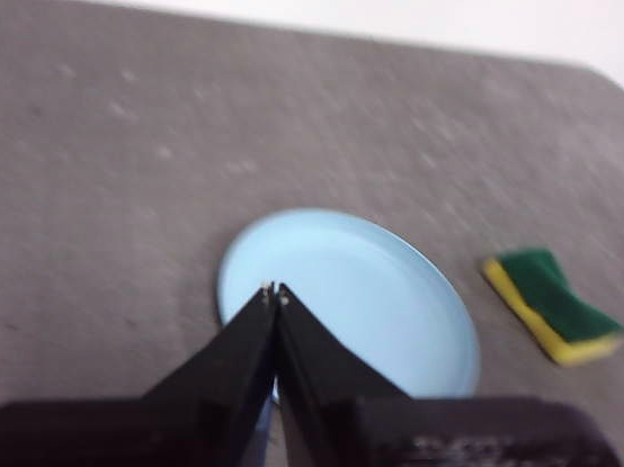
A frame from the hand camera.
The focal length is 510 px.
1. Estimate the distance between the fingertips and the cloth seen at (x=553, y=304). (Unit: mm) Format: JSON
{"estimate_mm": 400}
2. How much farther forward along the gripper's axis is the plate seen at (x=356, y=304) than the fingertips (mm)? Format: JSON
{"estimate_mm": 252}
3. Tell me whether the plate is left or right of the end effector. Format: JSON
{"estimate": "right"}
